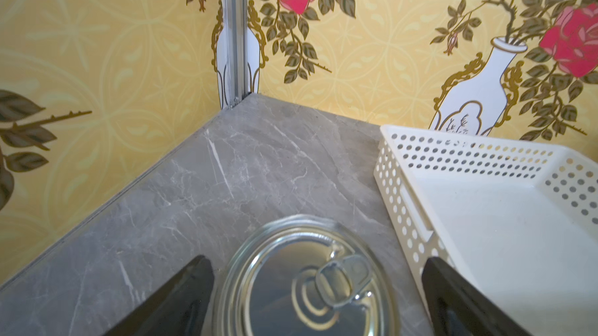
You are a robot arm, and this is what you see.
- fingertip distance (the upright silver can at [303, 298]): 23mm
